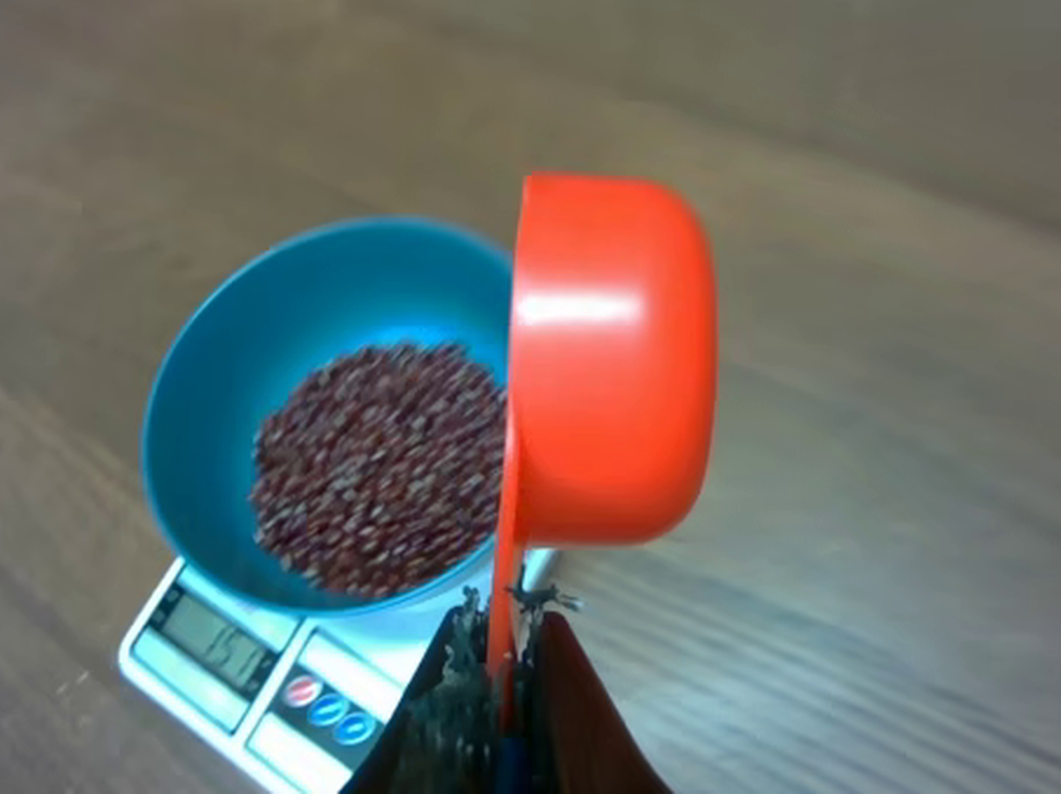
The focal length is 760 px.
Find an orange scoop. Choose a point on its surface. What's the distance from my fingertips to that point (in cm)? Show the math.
Where the fingertips would meet: pixel (524, 648), depth ≈ 9.5 cm
Orange scoop: pixel (612, 286), depth ≈ 10.2 cm
Forward = object depth - fingertip depth = 10.2 - 9.5 = 0.7 cm
Right of the fingertips ≈ 1.2 cm
Down from the fingertips ≈ -4.6 cm
Distance = sqrt(forward^2 + right^2 + down^2) = sqrt(0.7^2 + 1.2^2 + (-4.6)^2) = 4.8 cm
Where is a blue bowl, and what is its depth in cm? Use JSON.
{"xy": [382, 279], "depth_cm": 35.1}
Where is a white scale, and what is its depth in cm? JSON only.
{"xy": [284, 685], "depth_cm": 32.4}
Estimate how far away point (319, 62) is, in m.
0.551
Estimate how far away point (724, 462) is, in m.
0.367
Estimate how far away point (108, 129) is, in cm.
54.3
